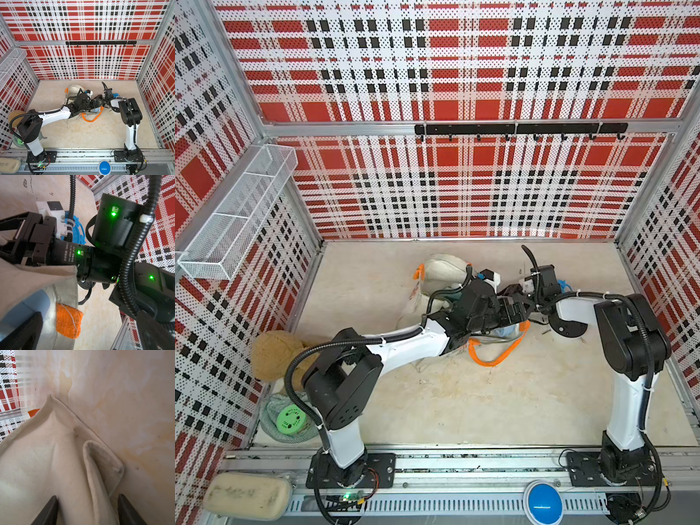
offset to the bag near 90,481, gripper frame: Right by 0.1 in, up by 1.0 in, forward by 0.0 in.
